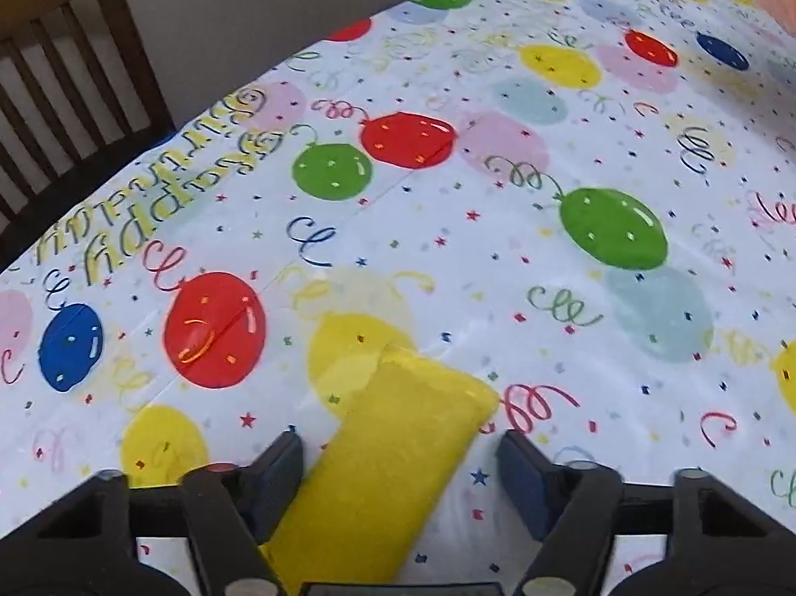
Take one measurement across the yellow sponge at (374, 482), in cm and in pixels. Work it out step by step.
Real size ≈ 3.7 cm
Endpoints: (323, 451), (428, 515)
Apparent size = sqrt((428 - 323)^2 + (515 - 451)^2) = 123 px
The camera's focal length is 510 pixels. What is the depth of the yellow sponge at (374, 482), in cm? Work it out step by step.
Distance = focal length * real size / apparent size = 510 * 3.7 / 123 = 15.3 cm
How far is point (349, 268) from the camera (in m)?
0.199
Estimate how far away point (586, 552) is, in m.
0.069
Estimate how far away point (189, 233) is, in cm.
21.1
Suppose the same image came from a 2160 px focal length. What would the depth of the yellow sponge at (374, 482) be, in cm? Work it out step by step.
Distance = focal length * real size / apparent size = 2160 * 3.7 / 123 = 65.0 cm
